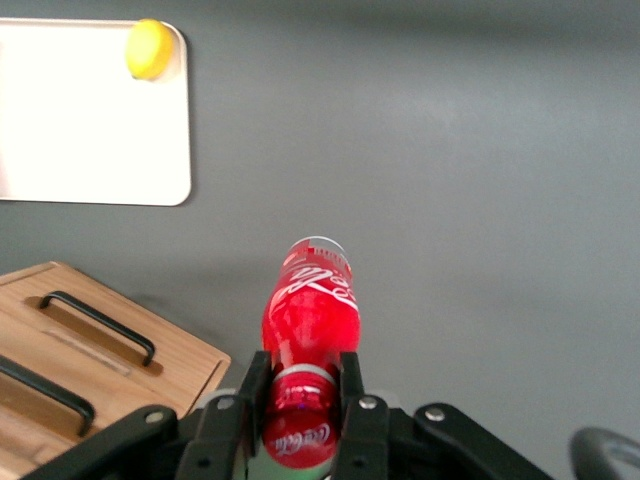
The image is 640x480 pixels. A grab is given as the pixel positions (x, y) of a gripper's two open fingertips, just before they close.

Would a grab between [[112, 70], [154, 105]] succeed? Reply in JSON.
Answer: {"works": false, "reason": "misses"}

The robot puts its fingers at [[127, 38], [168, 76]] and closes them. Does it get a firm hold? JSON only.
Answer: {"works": true}

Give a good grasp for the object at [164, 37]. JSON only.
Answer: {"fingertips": [[120, 52], [166, 84]]}

